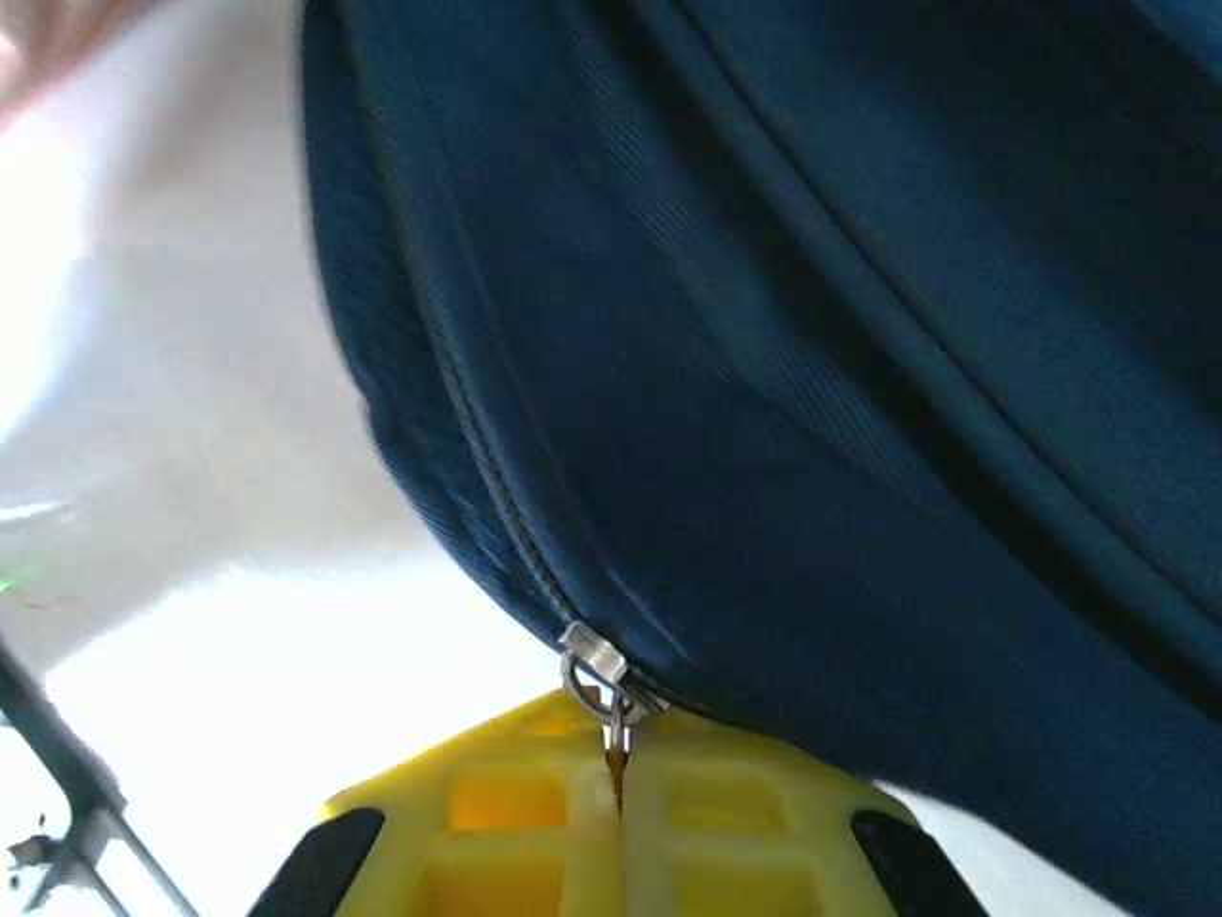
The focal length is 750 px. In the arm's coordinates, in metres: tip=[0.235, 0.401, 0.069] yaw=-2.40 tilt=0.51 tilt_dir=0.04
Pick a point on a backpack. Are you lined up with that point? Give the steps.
Backpack: pixel (778, 333)
Spot straight below the gripper: (722, 606)
Gap right in the image ≈ 0.011 m
Gap up in the image ≈ 0.050 m
Image right, in the arm's axes = (cos(yaw), sin(yaw)) = (cos(-2.40), sin(-2.40)) = (-0.737, -0.675)
Image up, in the arm's axes = (-sin(yaw), cos(yaw)) = (0.675, -0.737)
Move = gap right × image right + gap up × image up = 0.011 × (-0.737, -0.675) + 0.050 × (0.675, -0.737) = (0.026, -0.044) m
Goal = tip + move = (0.235, 0.401) + (0.026, -0.044) = (0.261, 0.357) m
Length of the move = √(0.026² + (-0.044)²) = 0.051 m
Lined up (within 0.02 m)? 0.051 ≥ 0.02, so no
